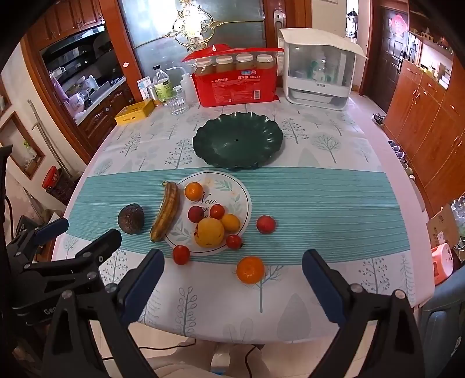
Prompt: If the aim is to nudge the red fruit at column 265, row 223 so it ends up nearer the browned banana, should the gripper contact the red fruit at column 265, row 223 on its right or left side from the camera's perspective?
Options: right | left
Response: right

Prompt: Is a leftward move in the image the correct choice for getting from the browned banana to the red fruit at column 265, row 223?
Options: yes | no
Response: no

